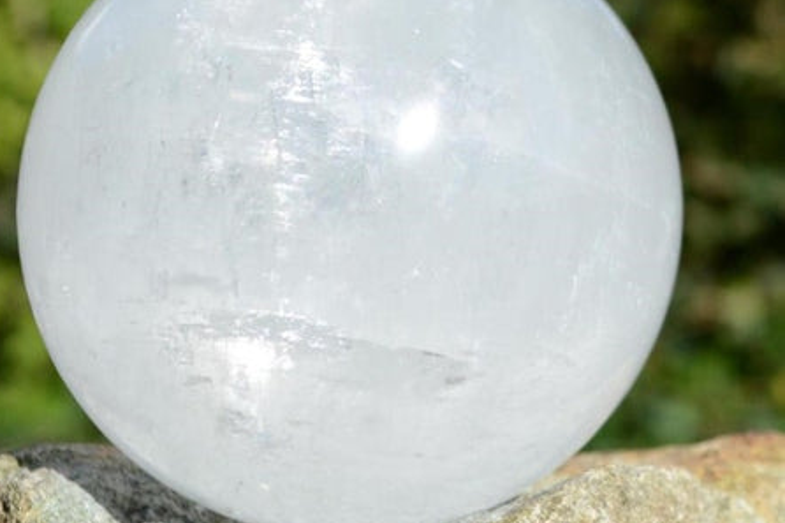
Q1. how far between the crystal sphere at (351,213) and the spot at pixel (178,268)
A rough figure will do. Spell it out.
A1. Twenty-eight millimetres

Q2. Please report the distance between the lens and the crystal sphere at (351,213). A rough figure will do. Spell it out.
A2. Three hundred seventy-six millimetres

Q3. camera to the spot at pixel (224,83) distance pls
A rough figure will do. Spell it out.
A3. Three hundred eighty-three millimetres

